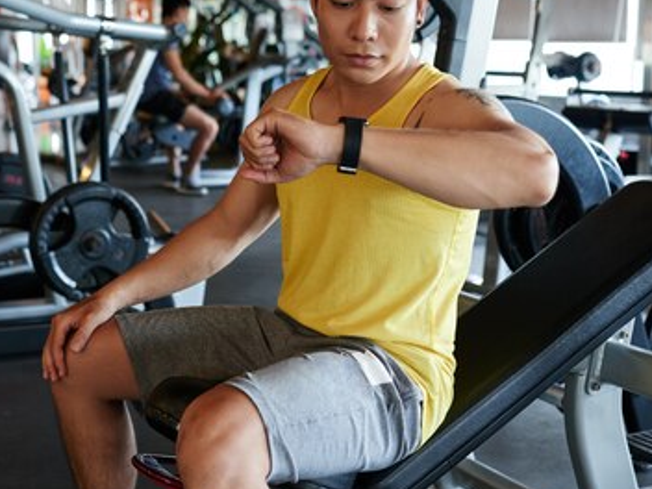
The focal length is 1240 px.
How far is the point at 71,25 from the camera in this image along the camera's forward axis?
363cm

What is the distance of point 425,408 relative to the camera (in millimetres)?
1538

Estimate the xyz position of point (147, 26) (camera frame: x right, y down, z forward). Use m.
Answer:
(-0.56, -0.68, 3.86)

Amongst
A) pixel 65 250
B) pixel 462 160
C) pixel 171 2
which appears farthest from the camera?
pixel 171 2

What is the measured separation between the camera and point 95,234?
3353mm

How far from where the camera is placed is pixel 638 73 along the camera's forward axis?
5705mm

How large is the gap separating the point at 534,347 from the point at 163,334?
1.64ft

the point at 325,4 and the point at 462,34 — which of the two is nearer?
the point at 325,4

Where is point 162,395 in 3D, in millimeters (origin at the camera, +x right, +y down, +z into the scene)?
(-208, 192, 1567)

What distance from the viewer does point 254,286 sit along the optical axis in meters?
4.73

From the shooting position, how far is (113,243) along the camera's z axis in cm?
339

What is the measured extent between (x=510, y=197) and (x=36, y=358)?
2517 millimetres

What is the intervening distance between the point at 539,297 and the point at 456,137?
1.45ft

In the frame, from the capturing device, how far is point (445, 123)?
1.52 metres

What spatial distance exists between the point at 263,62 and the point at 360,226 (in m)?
6.18

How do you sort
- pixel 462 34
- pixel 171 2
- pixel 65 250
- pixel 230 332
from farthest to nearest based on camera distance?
pixel 171 2, pixel 65 250, pixel 462 34, pixel 230 332

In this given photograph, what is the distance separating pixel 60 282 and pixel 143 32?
937 mm

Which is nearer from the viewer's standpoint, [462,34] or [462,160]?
[462,160]

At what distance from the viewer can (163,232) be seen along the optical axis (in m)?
4.05

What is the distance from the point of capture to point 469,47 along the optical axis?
2.31 meters

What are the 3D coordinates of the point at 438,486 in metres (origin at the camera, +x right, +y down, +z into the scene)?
(0.22, 0.48, 2.49)

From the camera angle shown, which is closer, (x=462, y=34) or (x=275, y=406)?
(x=275, y=406)

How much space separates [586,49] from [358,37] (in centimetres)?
384
